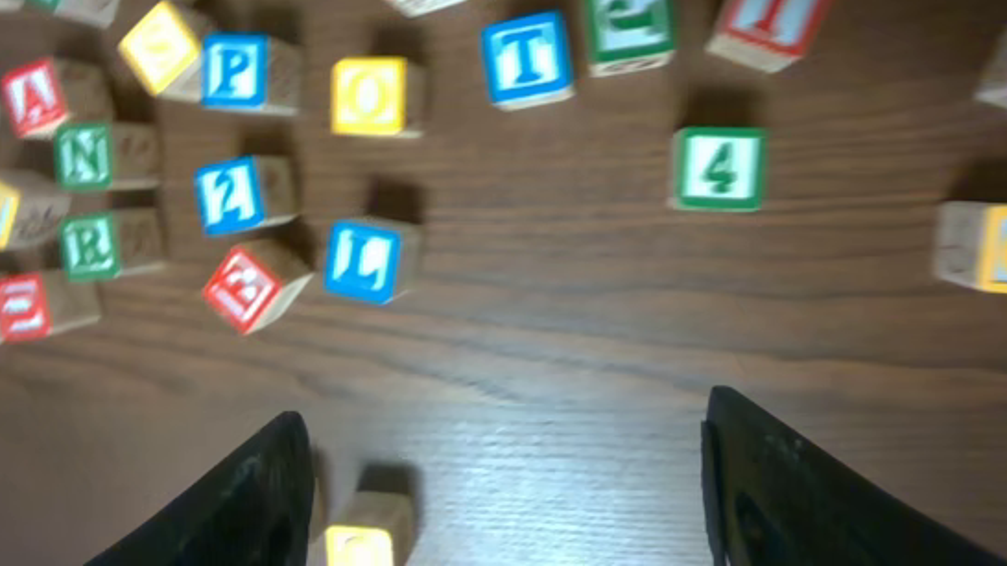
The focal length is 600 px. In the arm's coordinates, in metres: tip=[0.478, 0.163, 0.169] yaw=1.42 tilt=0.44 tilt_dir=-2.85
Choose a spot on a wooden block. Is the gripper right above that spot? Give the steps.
Wooden block: at (13, 212)
Going straight down, the gripper lands at: (569, 296)
Error right in the picture ≈ -0.263 m
Error up in the picture ≈ 0.036 m
Picture right, in the arm's axes = (cos(yaw), sin(yaw)) = (cos(1.42), sin(1.42)) = (0.150, 0.989)
Picture up, in the arm's axes = (-sin(yaw), cos(yaw)) = (-0.989, 0.150)
Move = error right × picture right + error up × picture up = -0.263 × (0.150, 0.989) + 0.036 × (-0.989, 0.150) = (-0.075, -0.255) m
New position = tip + move = (0.478, 0.163) + (-0.075, -0.255) = (0.403, -0.092) m
Distance to move = √((-0.075)² + (-0.255)²) = 0.266 m
Lined up (within 0.02 m)? 0.266 ≥ 0.02, so no
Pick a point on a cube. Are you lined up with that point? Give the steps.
Cube: at (720, 153)
Going straight down, the gripper lands at: (569, 296)
Error right in the picture ≈ 0.058 m
Error up in the picture ≈ 0.059 m
Picture right, in the arm's axes = (cos(yaw), sin(yaw)) = (cos(1.42), sin(1.42)) = (0.150, 0.989)
Picture up, in the arm's axes = (-sin(yaw), cos(yaw)) = (-0.989, 0.150)
Move = error right × picture right + error up × picture up = 0.058 × (0.150, 0.989) + 0.059 × (-0.989, 0.150) = (-0.050, 0.066) m
New position = tip + move = (0.478, 0.163) + (-0.050, 0.066) = (0.428, 0.229) m
Distance to move = √((-0.050)² + 0.066²) = 0.083 m
Lined up (within 0.02 m)? 0.083 ≥ 0.02, so no
